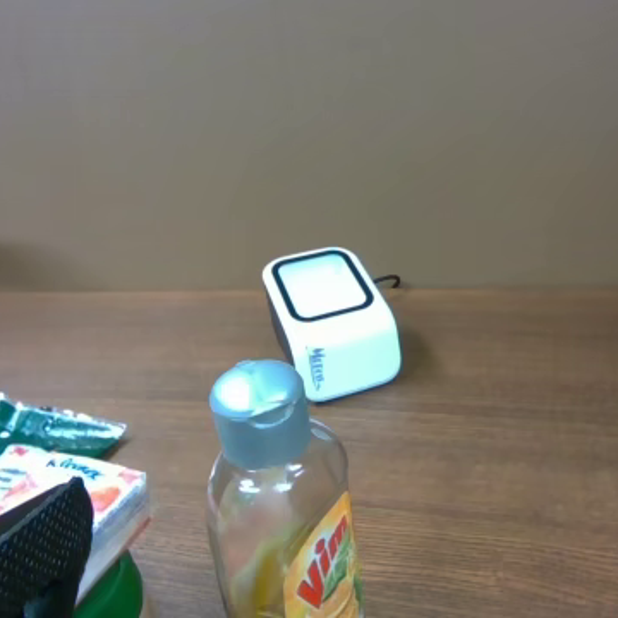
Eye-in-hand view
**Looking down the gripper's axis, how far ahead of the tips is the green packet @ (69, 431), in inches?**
11.0 in

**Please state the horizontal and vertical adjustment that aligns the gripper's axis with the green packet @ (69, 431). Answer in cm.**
left 22.9 cm and down 19.6 cm

